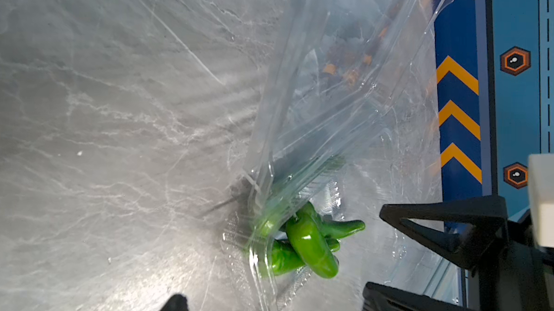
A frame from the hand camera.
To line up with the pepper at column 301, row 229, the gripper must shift right.
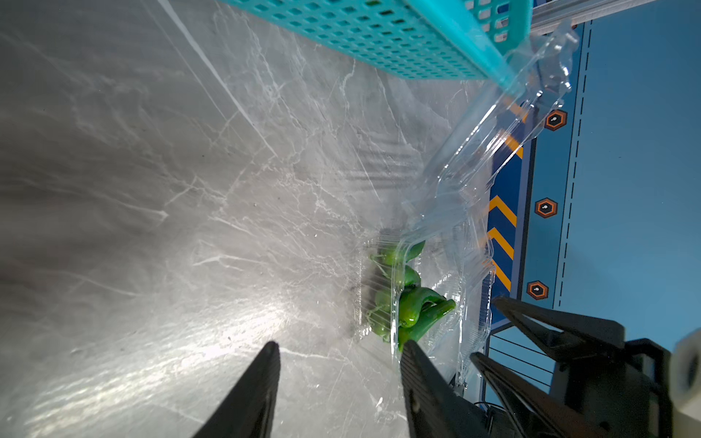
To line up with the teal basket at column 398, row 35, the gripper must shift right.
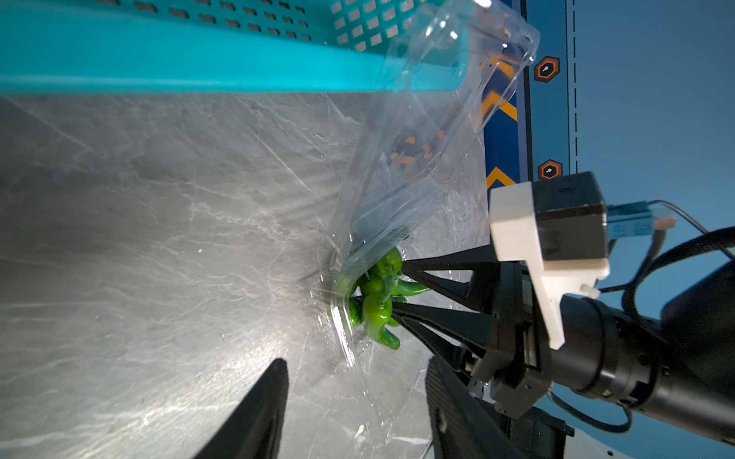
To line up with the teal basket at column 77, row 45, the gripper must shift left.
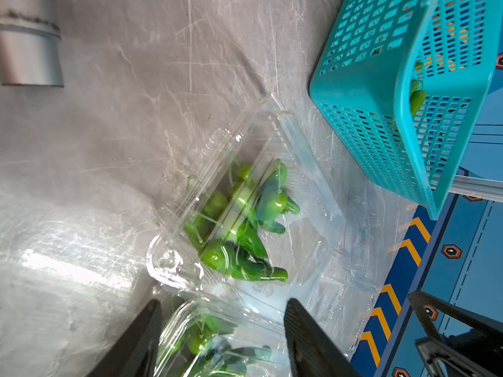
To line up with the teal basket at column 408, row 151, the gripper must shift right.
